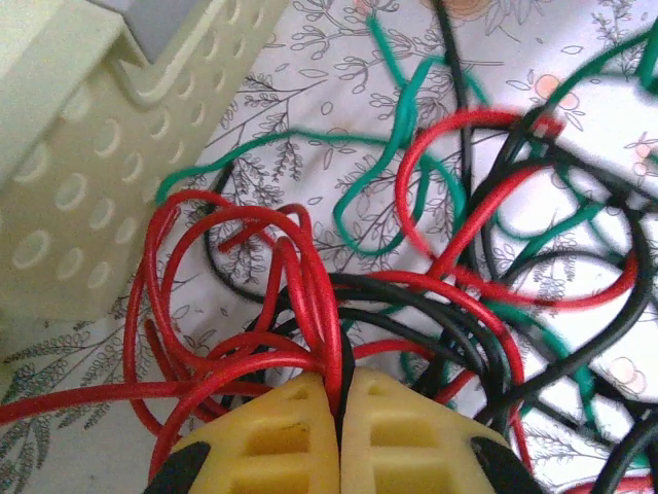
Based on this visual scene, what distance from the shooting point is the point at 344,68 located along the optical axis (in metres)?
0.165

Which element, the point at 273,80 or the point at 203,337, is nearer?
the point at 203,337

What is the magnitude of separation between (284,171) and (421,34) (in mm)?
87

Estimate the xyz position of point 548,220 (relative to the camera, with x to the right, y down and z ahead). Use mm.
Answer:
(82, -10, 152)

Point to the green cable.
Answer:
[396, 135]

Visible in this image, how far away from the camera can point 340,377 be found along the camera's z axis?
0.081m

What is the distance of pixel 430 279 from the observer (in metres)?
0.098

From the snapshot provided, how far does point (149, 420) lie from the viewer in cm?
11.9

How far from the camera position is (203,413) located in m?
0.112

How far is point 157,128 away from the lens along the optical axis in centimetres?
11.8

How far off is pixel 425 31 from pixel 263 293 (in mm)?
131

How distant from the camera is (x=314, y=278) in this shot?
0.086 metres

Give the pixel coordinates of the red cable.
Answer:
[299, 267]

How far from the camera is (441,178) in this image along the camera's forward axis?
154mm

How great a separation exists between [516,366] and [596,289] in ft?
0.243

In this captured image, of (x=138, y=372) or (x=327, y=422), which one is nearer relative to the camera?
(x=327, y=422)

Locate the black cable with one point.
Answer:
(606,340)

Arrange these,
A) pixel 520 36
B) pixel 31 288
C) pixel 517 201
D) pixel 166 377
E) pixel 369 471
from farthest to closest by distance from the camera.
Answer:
1. pixel 520 36
2. pixel 517 201
3. pixel 166 377
4. pixel 31 288
5. pixel 369 471

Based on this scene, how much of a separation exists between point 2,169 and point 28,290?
37 mm

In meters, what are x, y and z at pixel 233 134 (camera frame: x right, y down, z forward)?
(-0.038, -0.044, 0.154)
